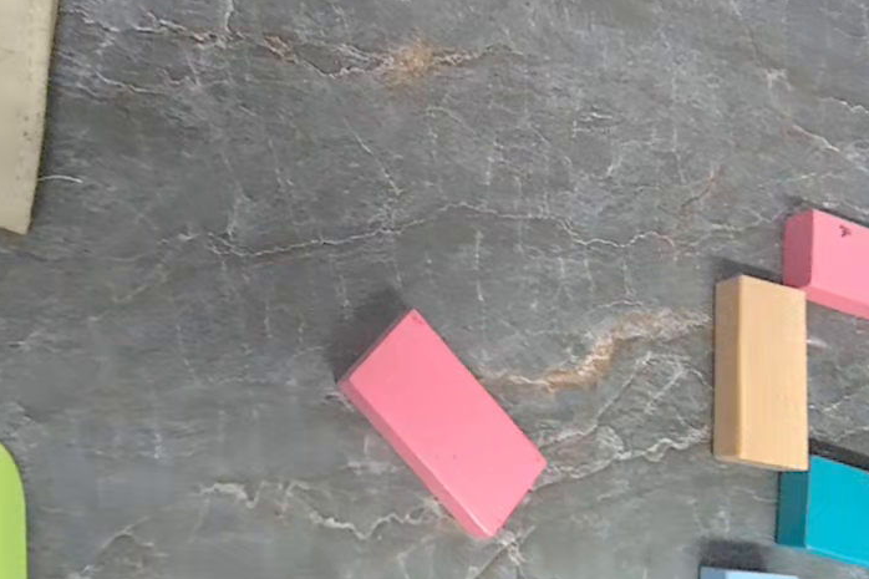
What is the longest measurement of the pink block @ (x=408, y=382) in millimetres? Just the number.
61

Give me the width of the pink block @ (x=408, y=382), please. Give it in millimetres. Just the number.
30

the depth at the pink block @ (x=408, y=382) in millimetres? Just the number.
241

